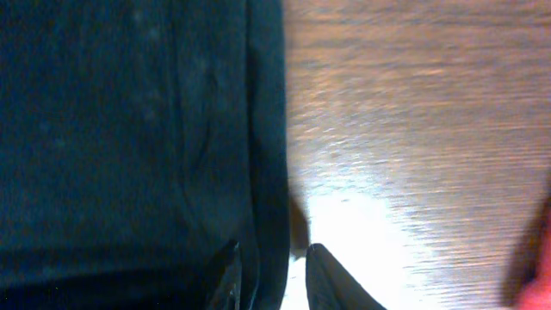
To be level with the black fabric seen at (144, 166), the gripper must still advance 5 mm.
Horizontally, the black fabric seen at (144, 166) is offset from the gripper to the left.
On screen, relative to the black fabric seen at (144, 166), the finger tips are lower.
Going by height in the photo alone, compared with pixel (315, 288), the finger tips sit higher.
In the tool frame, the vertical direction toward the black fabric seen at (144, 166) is up.
